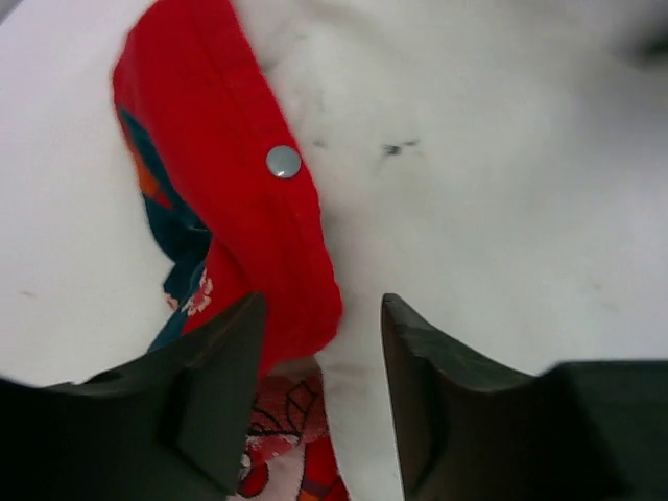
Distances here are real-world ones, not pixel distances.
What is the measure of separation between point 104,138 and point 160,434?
319 mm

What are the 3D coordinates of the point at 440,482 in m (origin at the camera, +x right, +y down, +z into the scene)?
(0.020, 0.042, 0.073)

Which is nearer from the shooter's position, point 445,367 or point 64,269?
point 445,367

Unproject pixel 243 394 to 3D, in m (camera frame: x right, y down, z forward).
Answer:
(-0.026, 0.041, 0.119)

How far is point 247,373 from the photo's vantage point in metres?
0.125

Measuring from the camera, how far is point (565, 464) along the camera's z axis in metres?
0.035

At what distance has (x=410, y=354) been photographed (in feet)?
0.289

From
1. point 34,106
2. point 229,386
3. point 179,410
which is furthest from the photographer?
point 34,106

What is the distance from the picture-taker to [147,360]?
8.7 centimetres

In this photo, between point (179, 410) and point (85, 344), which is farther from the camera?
point (85, 344)

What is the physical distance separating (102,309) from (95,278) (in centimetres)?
2.6

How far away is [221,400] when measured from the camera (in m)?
0.098

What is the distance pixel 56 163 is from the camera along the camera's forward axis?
317mm

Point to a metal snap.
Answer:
(283, 161)

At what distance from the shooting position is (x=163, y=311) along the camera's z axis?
32.6cm

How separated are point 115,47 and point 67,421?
0.353 meters

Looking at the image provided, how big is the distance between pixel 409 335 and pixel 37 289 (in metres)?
0.336

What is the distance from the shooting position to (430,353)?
0.284 feet
